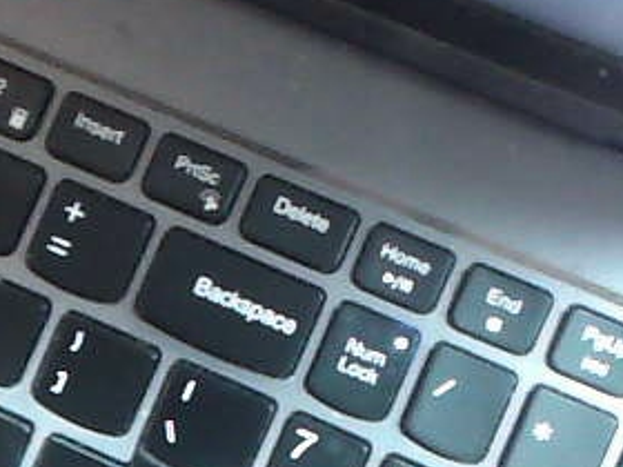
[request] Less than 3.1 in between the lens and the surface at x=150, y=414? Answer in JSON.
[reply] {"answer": false}
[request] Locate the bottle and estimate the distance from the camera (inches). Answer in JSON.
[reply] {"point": null, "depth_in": null}
